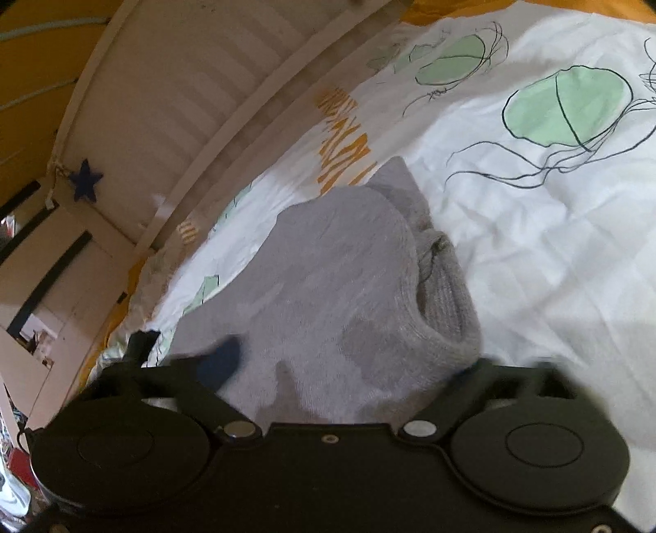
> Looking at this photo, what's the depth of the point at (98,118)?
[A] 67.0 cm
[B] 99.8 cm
[B]
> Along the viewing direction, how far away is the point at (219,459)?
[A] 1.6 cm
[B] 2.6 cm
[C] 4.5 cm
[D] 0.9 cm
[C]
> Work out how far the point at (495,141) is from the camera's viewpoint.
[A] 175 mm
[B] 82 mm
[A]
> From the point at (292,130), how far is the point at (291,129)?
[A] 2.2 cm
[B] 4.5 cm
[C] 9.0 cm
[A]
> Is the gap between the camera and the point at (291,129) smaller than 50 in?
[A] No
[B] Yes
[B]
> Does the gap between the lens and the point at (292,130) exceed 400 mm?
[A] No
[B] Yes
[B]
